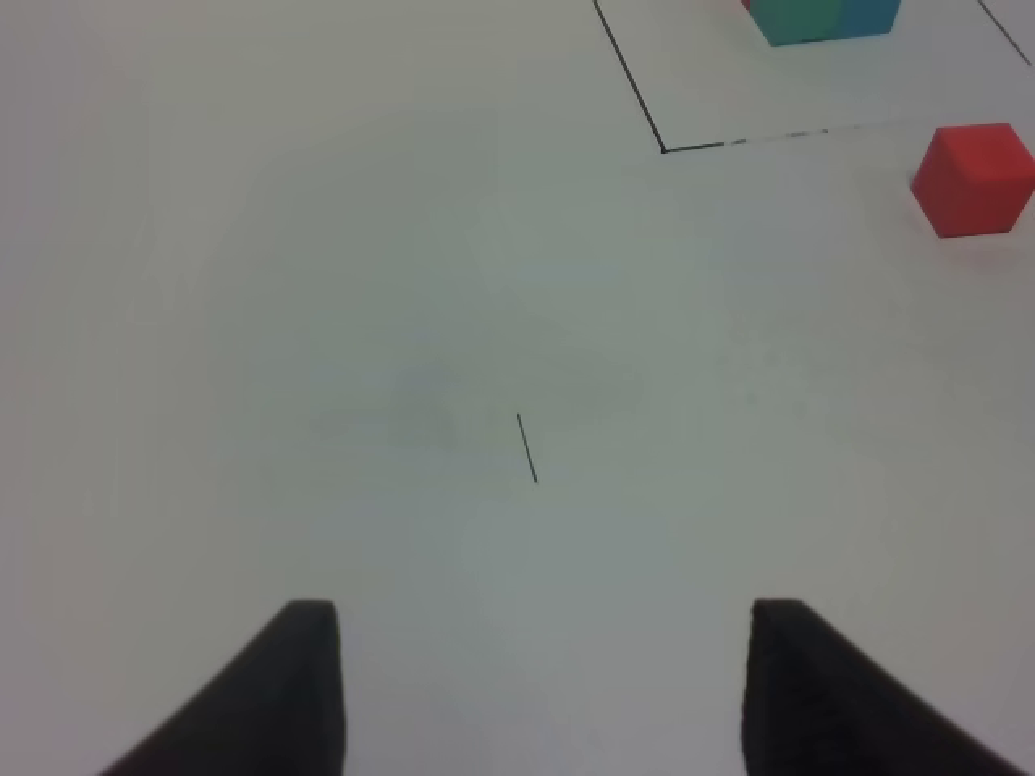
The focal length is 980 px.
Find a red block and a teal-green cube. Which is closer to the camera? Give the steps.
Red block: pixel (975, 178), depth ~ 47.3 cm
Teal-green cube: pixel (785, 23), depth ~ 59.4 cm
Depths: 47.3 < 59.4
Closer to the camera: red block
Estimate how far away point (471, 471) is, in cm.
41.1
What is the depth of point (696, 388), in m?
0.44
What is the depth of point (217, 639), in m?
0.37
